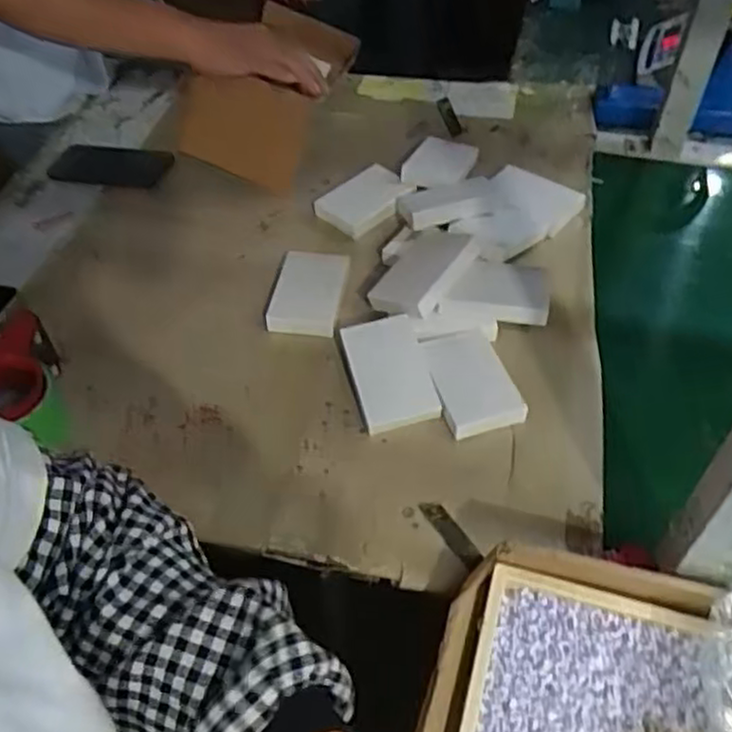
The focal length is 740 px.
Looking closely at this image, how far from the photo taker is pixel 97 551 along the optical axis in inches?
13.85

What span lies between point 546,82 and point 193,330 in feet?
2.277

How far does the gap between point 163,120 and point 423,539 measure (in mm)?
877

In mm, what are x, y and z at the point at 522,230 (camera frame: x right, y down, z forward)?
(183, -158, 861)

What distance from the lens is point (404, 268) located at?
31.87 inches

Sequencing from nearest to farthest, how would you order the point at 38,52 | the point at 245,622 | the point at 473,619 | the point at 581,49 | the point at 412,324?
the point at 245,622, the point at 473,619, the point at 412,324, the point at 38,52, the point at 581,49

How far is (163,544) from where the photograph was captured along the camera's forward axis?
36.6 cm

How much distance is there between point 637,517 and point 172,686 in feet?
1.523

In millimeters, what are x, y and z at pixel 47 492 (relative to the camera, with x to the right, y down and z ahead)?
(-143, 57, 333)

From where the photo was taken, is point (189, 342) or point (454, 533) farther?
point (189, 342)

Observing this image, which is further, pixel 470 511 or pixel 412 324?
pixel 412 324

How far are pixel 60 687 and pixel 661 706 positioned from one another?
0.421 metres

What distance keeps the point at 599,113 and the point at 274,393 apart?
26.01 inches

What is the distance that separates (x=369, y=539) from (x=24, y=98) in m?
0.873

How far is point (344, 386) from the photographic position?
736mm

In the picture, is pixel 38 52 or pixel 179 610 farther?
pixel 38 52

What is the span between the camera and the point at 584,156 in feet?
3.205

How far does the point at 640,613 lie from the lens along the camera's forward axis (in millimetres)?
547

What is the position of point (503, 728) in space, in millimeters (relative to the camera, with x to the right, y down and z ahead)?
(95, 249, 508)

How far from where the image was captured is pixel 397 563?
1.988ft

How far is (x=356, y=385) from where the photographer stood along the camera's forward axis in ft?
2.386

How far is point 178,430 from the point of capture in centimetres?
71.4

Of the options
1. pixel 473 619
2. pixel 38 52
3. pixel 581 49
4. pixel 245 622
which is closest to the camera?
pixel 245 622
